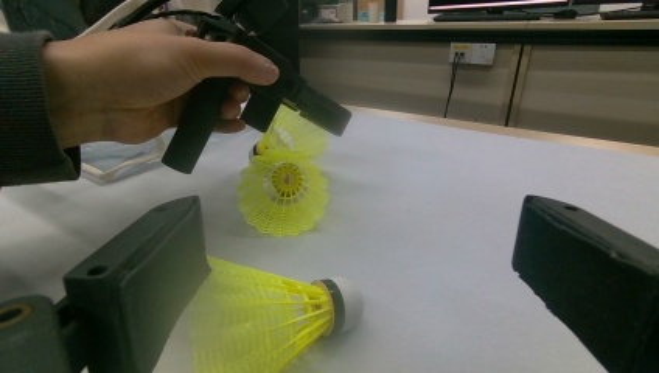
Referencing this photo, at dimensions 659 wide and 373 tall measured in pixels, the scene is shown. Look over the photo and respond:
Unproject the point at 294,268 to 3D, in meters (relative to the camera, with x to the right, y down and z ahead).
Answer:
(-0.022, 0.052, 0.216)

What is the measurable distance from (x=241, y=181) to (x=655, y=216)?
307 millimetres

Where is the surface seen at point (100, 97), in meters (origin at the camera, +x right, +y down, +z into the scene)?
(-0.129, -0.050, 0.189)

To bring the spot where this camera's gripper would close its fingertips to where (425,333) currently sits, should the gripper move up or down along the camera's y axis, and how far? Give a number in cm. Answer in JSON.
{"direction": "down", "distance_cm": 6.8}

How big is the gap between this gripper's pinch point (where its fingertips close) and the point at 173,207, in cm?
5.6

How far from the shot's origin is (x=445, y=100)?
5.367ft

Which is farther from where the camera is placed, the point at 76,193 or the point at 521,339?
the point at 76,193

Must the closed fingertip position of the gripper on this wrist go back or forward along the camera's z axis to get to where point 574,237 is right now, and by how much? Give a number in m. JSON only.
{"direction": "back", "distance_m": 0.041}

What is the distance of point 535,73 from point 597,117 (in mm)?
289

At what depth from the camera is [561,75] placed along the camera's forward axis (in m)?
1.333

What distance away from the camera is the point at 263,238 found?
24.5 cm

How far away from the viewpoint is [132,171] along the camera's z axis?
1.177ft

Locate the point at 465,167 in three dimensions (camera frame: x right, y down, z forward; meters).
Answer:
(0.137, -0.019, 0.338)

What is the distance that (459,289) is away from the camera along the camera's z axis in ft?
0.635

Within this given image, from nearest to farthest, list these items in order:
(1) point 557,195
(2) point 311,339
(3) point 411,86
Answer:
(2) point 311,339 → (1) point 557,195 → (3) point 411,86

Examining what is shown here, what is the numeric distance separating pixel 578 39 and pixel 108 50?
62.27 inches

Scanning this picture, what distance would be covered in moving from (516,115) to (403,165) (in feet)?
4.583

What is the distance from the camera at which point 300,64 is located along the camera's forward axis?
2.046 metres

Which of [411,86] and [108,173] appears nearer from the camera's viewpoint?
[108,173]

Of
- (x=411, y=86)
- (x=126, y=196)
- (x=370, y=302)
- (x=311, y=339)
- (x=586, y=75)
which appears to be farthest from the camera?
(x=411, y=86)

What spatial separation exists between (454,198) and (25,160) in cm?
28.8

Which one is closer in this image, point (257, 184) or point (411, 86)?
point (257, 184)

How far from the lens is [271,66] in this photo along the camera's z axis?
222 millimetres

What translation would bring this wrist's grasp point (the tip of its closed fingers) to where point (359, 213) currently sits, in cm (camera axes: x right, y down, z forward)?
(1.6, 1.6, 15.8)

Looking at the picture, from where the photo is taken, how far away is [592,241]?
6.7 cm

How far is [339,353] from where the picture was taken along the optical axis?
6.33 inches

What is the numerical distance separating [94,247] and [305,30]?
1934mm
